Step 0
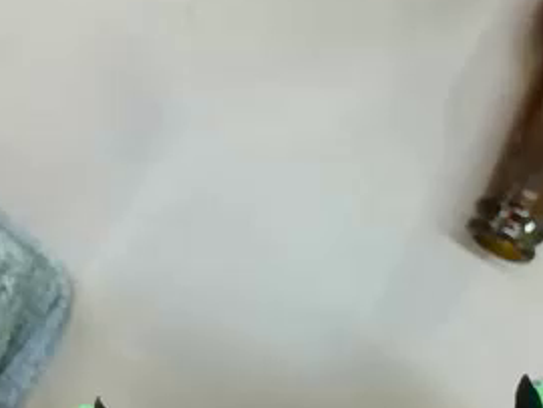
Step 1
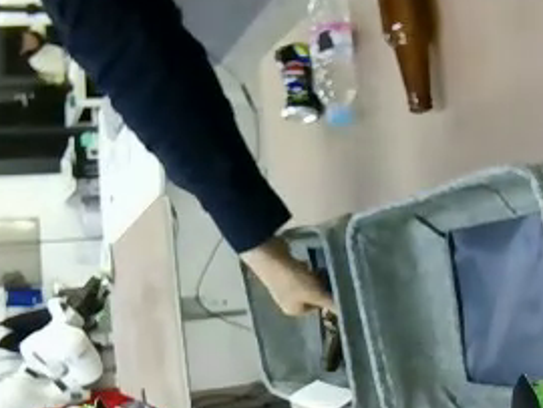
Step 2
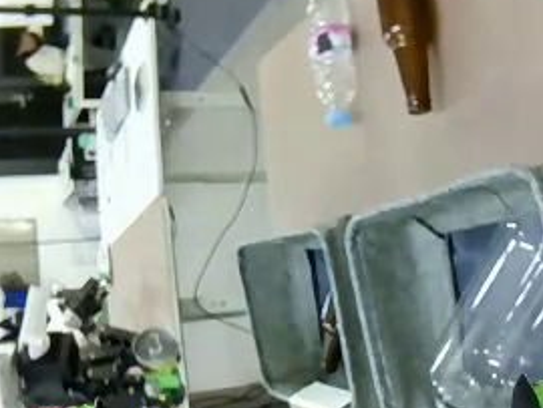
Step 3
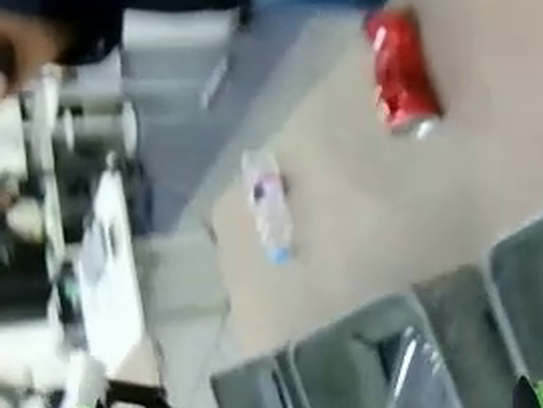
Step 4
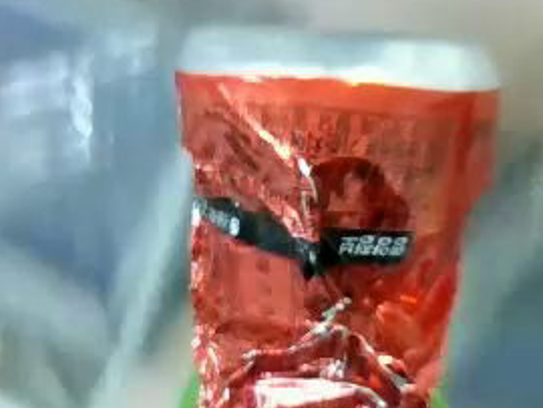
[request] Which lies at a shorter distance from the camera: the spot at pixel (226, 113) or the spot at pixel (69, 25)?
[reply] the spot at pixel (226, 113)
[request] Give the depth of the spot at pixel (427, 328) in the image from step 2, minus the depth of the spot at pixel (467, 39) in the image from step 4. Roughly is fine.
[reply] 17 inches
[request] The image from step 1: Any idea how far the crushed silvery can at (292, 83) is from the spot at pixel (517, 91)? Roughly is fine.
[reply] 17 inches
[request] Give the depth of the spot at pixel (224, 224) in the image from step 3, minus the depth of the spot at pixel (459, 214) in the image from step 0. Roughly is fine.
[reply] 42 inches
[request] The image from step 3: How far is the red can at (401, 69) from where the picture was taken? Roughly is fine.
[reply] 28 inches
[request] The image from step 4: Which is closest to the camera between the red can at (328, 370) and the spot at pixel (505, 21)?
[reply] the red can at (328, 370)
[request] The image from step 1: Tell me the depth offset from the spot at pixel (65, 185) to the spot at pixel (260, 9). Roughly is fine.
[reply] -89 inches
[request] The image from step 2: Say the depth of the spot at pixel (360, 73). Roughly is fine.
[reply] 35 inches
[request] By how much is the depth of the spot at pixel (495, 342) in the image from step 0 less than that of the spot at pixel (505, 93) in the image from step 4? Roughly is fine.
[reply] 2 inches
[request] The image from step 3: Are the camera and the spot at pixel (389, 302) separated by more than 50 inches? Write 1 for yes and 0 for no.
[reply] 0
